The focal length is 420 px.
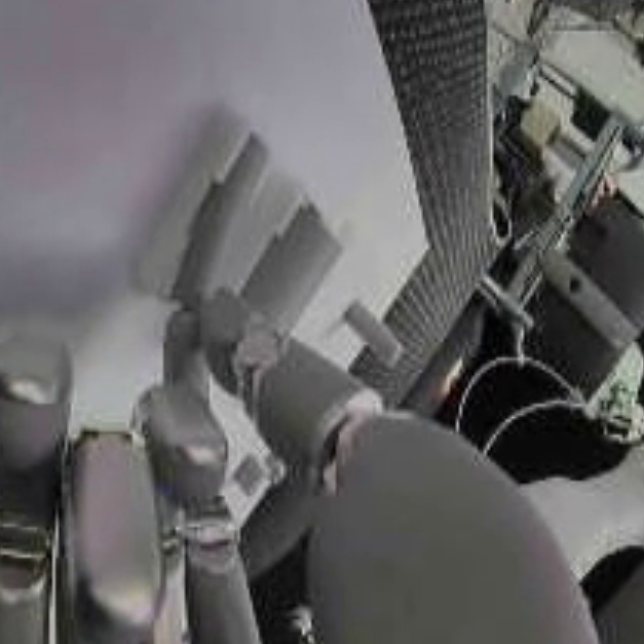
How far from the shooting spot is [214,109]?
4.88 inches

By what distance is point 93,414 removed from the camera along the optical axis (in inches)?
5.61

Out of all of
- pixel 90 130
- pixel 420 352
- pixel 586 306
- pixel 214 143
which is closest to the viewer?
pixel 90 130

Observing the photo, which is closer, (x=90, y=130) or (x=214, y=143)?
(x=90, y=130)

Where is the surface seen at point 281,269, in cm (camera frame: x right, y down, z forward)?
(-1.5, -1.6, 15.8)

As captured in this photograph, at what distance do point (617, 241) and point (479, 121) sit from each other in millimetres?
1213

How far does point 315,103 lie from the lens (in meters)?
0.159

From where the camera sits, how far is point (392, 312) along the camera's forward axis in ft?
1.340

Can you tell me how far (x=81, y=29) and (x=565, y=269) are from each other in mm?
1408

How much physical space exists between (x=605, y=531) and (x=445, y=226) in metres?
0.340

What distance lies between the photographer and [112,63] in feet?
0.296

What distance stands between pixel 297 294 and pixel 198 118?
66mm

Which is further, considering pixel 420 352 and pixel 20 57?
pixel 420 352

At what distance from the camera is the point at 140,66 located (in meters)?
0.097

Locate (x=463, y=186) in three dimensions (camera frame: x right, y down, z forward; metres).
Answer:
(0.133, -0.104, 0.380)

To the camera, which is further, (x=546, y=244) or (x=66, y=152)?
(x=546, y=244)

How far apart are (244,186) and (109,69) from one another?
0.181 ft

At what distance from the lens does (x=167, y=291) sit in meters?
0.140

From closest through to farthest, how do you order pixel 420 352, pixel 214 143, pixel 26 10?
pixel 26 10, pixel 214 143, pixel 420 352

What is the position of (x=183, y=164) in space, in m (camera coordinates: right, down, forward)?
(-0.042, -0.041, 0.125)

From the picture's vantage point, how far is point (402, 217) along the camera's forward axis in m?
0.287

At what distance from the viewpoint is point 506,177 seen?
4.598 feet

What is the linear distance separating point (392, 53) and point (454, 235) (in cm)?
28.1
